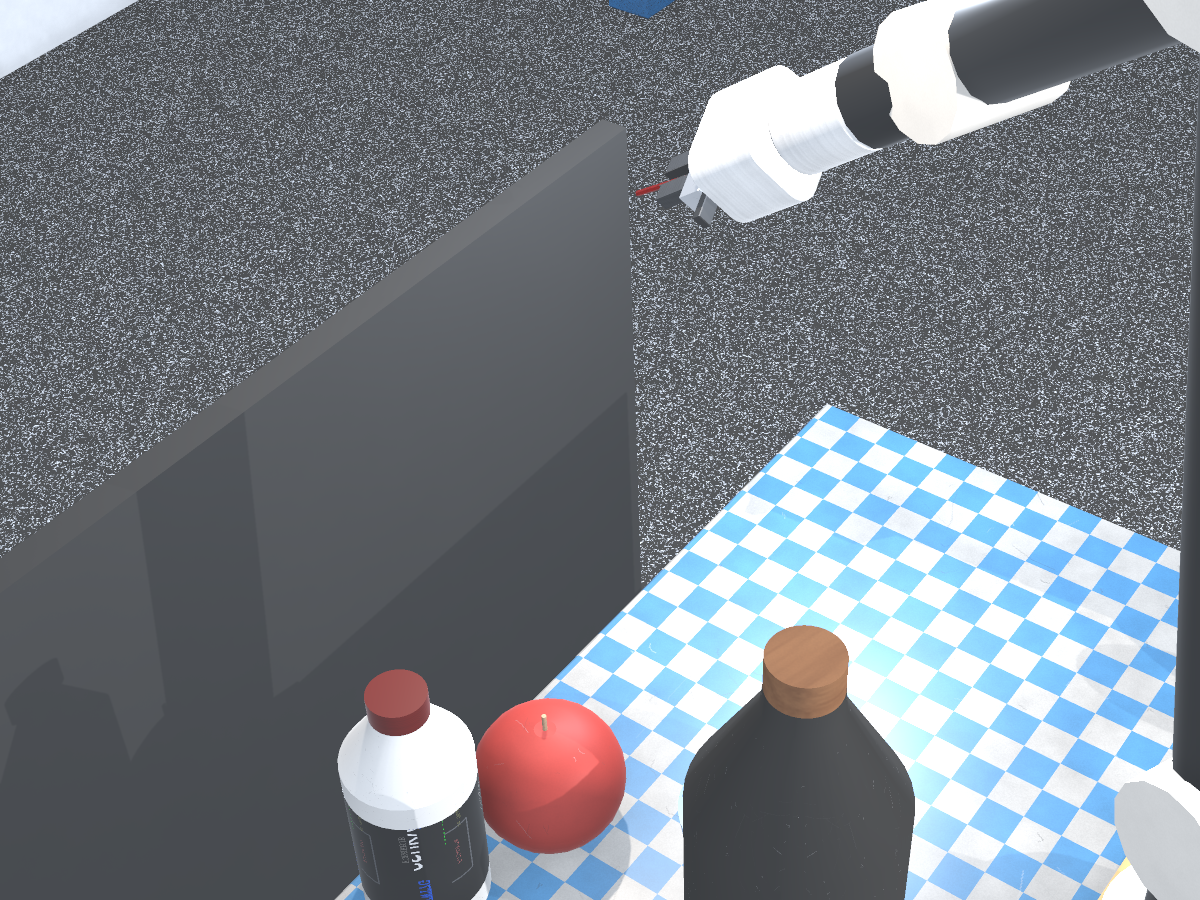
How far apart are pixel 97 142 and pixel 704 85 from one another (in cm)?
110.1

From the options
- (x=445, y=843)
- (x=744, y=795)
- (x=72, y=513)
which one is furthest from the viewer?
(x=72, y=513)

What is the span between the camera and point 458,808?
871 mm

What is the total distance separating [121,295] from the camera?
289.4 cm

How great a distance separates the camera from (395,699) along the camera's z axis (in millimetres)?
846

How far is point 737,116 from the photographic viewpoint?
3.292ft

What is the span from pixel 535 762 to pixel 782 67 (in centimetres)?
40.7

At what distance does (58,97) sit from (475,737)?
2378 mm

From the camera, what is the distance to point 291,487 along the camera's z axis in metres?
1.06

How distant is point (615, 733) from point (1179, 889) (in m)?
0.33

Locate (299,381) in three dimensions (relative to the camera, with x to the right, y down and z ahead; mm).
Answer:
(-171, -39, 1033)

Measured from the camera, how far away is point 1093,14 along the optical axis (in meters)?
0.71

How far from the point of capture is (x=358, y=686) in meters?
1.21

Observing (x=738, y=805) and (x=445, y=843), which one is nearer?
(x=738, y=805)

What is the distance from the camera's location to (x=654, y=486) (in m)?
2.50

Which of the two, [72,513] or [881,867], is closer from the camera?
[881,867]

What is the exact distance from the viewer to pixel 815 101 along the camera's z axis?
3.157ft

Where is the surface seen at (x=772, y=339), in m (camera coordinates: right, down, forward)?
(0.261, -0.167, 2.744)

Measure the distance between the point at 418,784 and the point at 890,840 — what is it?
269mm

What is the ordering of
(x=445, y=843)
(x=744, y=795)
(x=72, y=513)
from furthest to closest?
(x=72, y=513) > (x=445, y=843) > (x=744, y=795)

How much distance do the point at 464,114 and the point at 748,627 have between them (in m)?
2.34

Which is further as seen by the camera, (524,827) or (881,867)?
(524,827)

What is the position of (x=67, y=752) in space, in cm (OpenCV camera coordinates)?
(-29.1, 16.5, 99.0)
